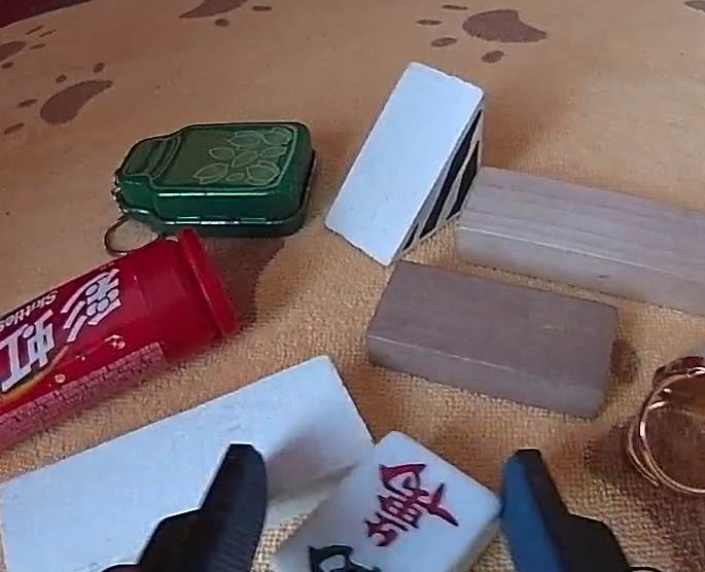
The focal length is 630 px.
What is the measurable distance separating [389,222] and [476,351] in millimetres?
55

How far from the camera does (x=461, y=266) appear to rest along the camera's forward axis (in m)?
0.18

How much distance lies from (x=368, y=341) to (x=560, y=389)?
0.05m

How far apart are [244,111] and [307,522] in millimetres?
187

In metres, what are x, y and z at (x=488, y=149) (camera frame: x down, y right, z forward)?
(-0.049, 0.048, 0.220)

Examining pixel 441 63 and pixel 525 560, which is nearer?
pixel 525 560

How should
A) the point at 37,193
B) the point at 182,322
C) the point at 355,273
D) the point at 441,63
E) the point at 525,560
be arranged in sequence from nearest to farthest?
the point at 525,560
the point at 182,322
the point at 355,273
the point at 37,193
the point at 441,63

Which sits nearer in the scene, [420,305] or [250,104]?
[420,305]

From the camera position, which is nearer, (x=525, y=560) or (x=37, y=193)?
(x=525, y=560)

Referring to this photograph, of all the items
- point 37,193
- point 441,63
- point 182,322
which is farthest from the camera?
point 441,63

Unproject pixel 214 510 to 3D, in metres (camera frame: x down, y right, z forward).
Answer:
(0.036, -0.022, 0.096)

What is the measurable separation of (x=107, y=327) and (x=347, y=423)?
0.06 m

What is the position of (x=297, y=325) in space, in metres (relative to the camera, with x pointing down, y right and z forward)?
(0.011, -0.015, 0.174)

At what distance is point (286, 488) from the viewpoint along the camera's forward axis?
4.97 inches

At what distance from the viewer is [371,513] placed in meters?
0.12

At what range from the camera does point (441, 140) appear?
0.18 metres

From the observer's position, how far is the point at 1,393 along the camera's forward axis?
0.461ft

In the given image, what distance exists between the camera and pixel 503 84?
0.25m

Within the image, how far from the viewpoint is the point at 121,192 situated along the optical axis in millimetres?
204

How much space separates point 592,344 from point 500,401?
2.6 centimetres

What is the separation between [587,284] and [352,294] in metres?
0.07

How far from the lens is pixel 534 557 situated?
0.09 m

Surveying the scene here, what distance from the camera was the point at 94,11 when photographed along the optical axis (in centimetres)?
39.2
